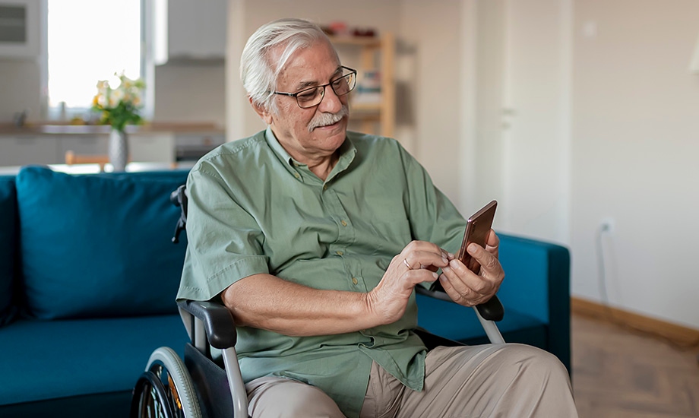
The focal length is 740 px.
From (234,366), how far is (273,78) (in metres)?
0.62

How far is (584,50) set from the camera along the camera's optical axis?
13.7 ft

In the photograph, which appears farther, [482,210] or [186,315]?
[186,315]

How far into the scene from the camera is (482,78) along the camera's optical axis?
16.6 feet

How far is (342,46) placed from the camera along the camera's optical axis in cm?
580

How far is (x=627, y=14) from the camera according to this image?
3.88 metres

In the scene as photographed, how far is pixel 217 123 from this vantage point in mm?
7328

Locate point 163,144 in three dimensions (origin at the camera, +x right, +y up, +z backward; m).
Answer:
(-1.68, 0.59, -6.66)

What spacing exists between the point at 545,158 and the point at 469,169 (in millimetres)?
754

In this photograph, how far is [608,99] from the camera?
4027mm

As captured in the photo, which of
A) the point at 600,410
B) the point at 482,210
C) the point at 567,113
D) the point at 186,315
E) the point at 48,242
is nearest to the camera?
the point at 482,210

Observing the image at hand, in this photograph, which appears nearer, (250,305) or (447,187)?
(250,305)

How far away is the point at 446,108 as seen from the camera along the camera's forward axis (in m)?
5.53

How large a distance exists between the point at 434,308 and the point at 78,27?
5.71 meters

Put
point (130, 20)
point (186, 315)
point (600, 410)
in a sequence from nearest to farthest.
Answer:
point (186, 315) < point (600, 410) < point (130, 20)

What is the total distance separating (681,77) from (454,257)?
2654mm

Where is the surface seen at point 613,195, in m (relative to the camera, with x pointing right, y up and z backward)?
(1.44, 0.07, -4.02)

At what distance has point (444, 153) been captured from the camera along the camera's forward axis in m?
5.59

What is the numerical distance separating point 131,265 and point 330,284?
0.96 metres

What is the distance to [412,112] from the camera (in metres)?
5.95

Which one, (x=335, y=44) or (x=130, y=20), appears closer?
(x=335, y=44)

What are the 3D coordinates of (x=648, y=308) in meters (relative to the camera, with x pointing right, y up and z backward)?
(1.56, -0.52, -3.83)

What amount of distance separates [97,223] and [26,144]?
4.42 m
